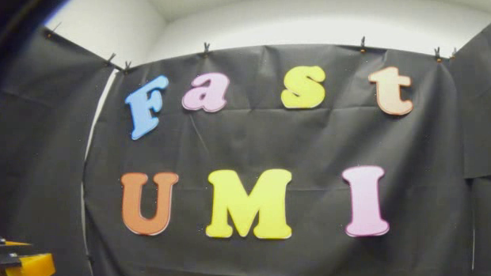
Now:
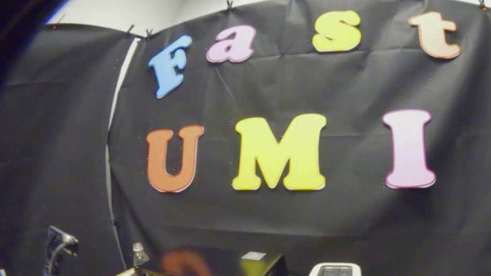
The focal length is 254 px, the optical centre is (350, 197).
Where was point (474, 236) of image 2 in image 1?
[427, 273]
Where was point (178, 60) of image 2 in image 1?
[154, 102]
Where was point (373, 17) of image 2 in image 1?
[337, 72]
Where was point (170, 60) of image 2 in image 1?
[146, 101]
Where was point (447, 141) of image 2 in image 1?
[399, 192]
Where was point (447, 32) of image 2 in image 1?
[402, 87]
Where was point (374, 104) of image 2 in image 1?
[335, 161]
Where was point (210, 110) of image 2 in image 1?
[184, 158]
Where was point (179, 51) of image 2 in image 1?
[155, 92]
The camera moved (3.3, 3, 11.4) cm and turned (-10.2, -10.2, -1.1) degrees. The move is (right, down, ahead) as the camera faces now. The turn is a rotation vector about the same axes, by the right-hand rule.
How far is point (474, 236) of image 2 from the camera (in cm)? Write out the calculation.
In image 1: (427, 273)
Lens distortion: too large to triangulate
Depth ≈ 86.1 cm
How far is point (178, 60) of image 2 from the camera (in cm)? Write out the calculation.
In image 1: (154, 102)
Lens distortion: too large to triangulate
Depth ≈ 80.3 cm
